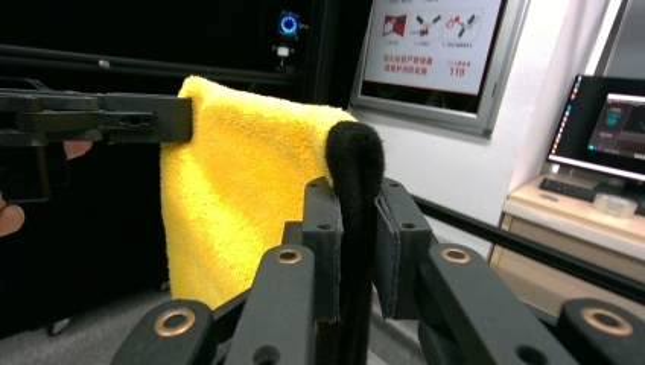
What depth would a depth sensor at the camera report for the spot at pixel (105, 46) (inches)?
Approximately 35.4 inches.
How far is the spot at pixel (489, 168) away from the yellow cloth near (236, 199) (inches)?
Approximately 45.9 inches.
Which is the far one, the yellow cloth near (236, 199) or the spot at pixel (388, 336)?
The spot at pixel (388, 336).
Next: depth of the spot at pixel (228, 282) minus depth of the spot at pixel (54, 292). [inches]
Approximately -40.6 inches.
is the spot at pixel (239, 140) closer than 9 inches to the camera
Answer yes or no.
Yes.
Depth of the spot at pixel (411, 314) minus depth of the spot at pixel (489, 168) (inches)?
Approximately -42.0 inches.
